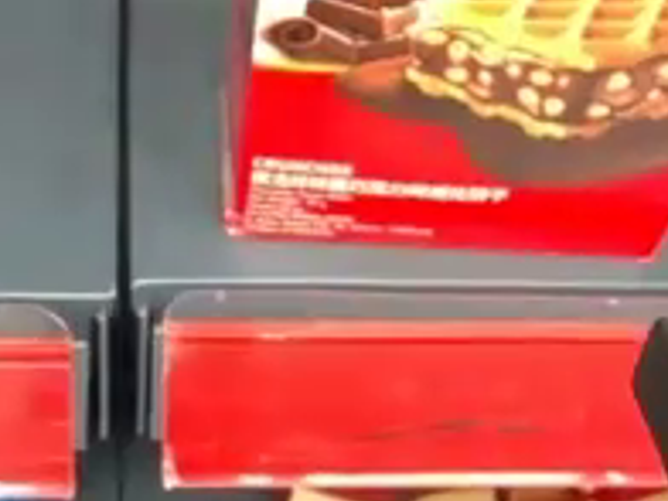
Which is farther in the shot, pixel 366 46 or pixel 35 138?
pixel 35 138

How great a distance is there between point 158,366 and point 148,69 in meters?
0.089

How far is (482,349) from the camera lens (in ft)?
0.827

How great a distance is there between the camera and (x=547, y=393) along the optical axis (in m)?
0.257

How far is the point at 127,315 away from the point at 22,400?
0.030 meters

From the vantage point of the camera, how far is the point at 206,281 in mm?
243

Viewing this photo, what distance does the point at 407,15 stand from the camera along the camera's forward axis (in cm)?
21.2

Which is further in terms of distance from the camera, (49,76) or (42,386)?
(49,76)

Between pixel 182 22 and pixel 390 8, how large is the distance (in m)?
0.112

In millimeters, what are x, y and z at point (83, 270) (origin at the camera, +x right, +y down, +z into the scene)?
(-56, 4, 243)

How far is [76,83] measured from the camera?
287 mm

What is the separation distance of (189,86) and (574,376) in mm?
118

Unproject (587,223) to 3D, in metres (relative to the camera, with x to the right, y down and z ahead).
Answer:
(0.054, -0.005, 0.257)

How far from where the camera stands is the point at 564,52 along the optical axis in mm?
221

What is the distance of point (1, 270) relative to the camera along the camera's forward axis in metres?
0.240

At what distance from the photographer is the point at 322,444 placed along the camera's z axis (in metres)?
0.250

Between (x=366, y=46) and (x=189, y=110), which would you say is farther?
(x=189, y=110)

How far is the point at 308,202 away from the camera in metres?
0.245

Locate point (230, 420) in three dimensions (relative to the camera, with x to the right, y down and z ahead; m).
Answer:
(-0.023, 0.038, 0.245)

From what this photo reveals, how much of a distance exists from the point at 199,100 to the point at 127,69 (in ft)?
0.075

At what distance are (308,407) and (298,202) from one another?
45 millimetres
